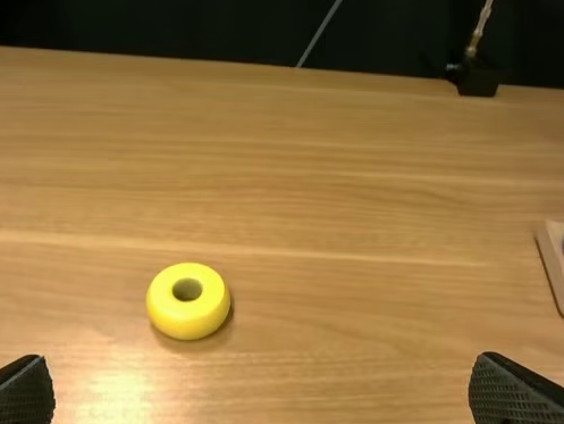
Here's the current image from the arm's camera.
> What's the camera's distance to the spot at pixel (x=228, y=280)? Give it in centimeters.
Along the camera's viewing axis, the spot at pixel (x=228, y=280) is 28.9 centimeters out.
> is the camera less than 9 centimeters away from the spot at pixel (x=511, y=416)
yes
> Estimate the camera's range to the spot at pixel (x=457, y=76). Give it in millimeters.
The spot at pixel (x=457, y=76) lies at roughly 581 millimeters from the camera.
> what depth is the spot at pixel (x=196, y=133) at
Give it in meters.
In this image, the depth of the spot at pixel (x=196, y=133) is roughly 0.433 meters.
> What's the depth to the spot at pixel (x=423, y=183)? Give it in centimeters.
The spot at pixel (x=423, y=183) lies at roughly 40.4 centimeters from the camera.
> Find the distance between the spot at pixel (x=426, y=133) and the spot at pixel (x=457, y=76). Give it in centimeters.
From the spot at pixel (x=426, y=133) to the spot at pixel (x=457, y=76) it is 15.2 centimeters.
